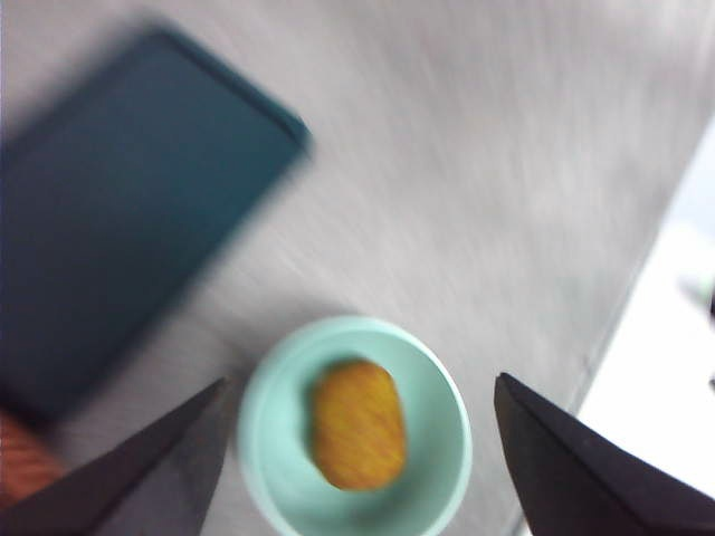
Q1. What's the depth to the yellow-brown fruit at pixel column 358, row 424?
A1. Close to 28.1 cm.

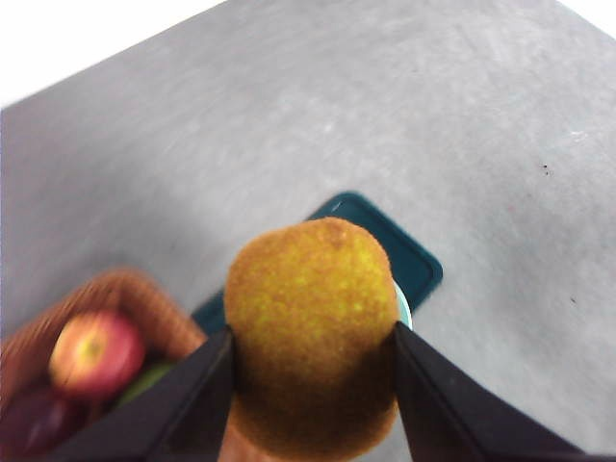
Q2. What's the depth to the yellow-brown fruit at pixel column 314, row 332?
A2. Close to 10.9 cm.

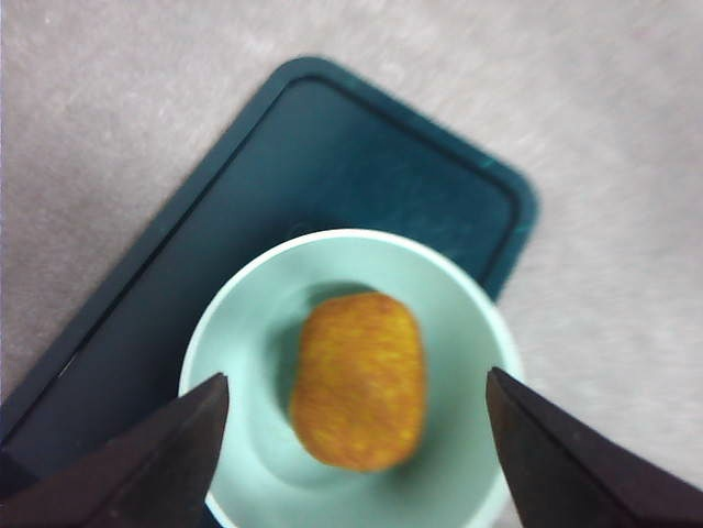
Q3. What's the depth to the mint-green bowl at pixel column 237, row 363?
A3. Close to 21.1 cm.

